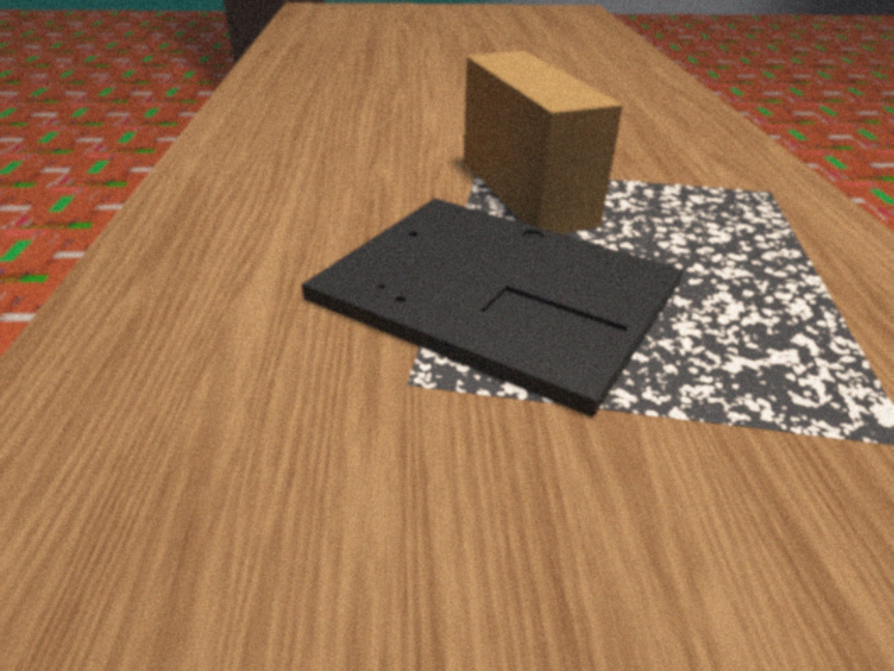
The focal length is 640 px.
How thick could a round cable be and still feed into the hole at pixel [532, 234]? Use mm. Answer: 16
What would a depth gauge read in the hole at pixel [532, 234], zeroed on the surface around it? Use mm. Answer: 4
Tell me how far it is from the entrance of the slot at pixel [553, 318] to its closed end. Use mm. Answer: 4
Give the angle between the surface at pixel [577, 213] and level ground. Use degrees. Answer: 90
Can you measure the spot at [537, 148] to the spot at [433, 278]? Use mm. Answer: 132
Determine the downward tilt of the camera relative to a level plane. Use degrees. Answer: 37
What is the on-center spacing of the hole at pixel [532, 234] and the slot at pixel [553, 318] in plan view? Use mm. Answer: 108
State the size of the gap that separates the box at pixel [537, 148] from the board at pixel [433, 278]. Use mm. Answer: 5
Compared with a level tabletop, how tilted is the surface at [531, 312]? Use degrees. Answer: 0
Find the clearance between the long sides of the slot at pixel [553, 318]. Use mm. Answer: 35
